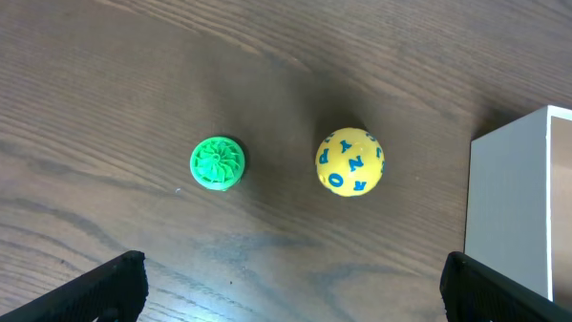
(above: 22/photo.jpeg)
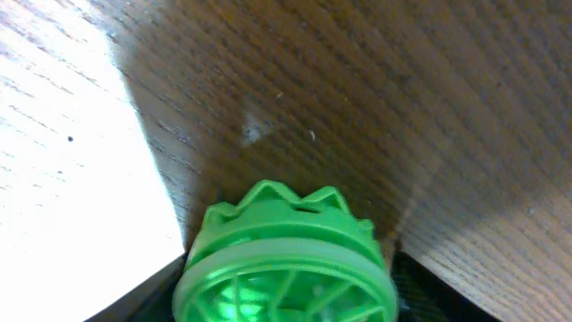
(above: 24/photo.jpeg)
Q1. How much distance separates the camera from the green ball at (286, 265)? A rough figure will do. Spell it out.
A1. sixty-four millimetres

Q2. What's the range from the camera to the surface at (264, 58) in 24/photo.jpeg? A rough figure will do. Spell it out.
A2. sixty-one millimetres

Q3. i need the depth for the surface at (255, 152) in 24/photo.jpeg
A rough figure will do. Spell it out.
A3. seventy-four millimetres

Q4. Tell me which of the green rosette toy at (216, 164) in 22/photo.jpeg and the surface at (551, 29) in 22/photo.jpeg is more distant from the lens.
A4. the surface at (551, 29) in 22/photo.jpeg

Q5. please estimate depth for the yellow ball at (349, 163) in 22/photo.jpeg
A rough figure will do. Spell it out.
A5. two hundred sixty-nine millimetres

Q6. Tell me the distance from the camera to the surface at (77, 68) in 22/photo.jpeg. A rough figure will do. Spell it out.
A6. three hundred thirty-six millimetres

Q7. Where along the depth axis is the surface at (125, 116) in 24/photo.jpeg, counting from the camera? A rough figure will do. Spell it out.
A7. sixty-eight millimetres

